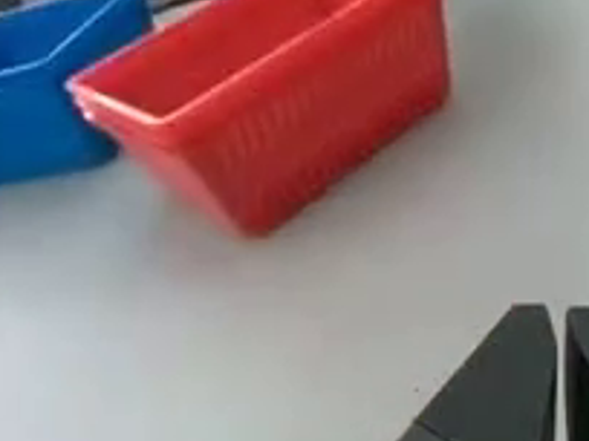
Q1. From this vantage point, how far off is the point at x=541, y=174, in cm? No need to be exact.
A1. 36 centimetres or so.

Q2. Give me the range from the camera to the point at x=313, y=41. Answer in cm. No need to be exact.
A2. Estimated at 40 centimetres.

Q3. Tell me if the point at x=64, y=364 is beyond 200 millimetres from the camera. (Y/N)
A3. Y

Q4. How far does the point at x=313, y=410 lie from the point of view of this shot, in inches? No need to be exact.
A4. The camera is 12 inches from the point at x=313, y=410.

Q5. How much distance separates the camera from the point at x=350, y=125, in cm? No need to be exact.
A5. The depth is 42 centimetres.

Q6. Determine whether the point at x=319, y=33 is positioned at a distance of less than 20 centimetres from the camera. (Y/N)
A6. N

